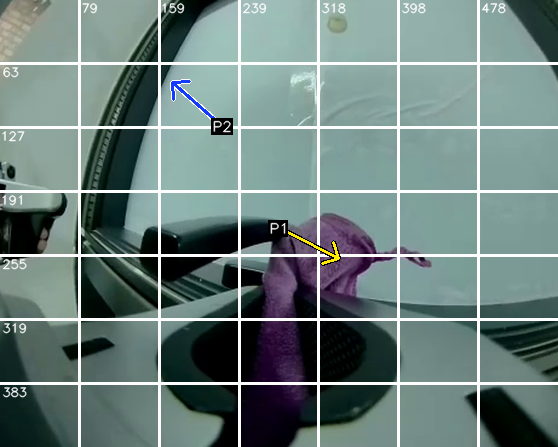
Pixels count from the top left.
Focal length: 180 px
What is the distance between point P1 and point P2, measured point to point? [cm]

My estimate is 50.7 cm.

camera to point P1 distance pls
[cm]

It's 10.3 cm away.

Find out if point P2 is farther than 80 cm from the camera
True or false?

False

